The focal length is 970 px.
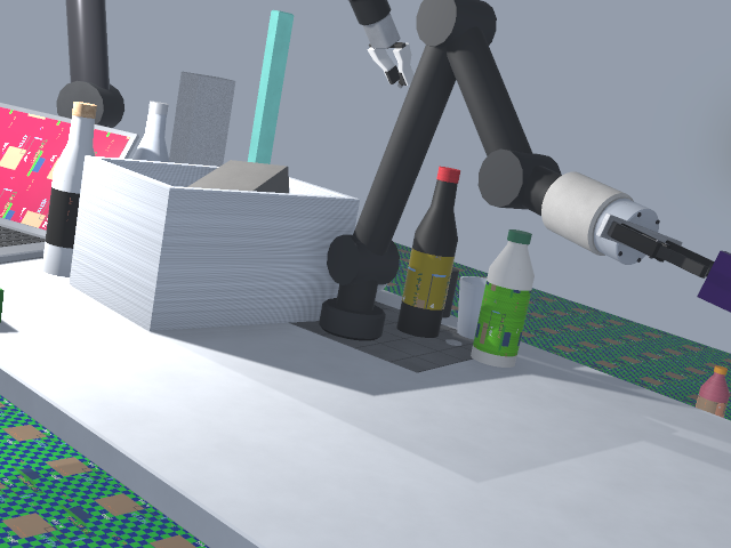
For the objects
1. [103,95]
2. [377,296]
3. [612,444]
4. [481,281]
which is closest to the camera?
[612,444]

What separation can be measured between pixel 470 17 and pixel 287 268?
1.271 ft

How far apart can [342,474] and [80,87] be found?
107.8 centimetres

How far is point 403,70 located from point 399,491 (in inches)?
36.80

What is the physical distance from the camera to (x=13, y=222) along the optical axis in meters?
1.496

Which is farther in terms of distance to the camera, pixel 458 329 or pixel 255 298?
pixel 458 329

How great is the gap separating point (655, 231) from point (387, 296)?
0.624 metres

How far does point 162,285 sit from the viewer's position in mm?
1127

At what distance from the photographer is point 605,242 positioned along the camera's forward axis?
3.198 ft

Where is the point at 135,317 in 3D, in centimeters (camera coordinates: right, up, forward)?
(-27.3, -5.2, 115.3)

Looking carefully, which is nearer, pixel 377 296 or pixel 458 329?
pixel 458 329

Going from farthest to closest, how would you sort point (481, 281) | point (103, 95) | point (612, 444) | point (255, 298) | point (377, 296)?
point (103, 95)
point (377, 296)
point (481, 281)
point (255, 298)
point (612, 444)

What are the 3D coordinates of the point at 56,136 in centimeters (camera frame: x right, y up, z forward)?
(-49.4, 22.0, 155.4)

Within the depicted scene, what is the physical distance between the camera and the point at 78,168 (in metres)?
1.279

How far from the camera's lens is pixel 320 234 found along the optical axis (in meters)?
1.275

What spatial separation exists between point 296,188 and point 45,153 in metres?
0.445

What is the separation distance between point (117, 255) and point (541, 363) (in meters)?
0.575

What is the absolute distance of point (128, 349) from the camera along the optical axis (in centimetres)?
105.4

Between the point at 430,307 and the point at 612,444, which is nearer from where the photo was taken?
the point at 612,444

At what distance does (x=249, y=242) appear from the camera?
1.198 m

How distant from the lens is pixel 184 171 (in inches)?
52.37

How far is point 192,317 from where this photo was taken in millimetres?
1169

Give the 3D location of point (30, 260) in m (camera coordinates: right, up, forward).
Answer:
(-0.468, 0.018, 1.357)
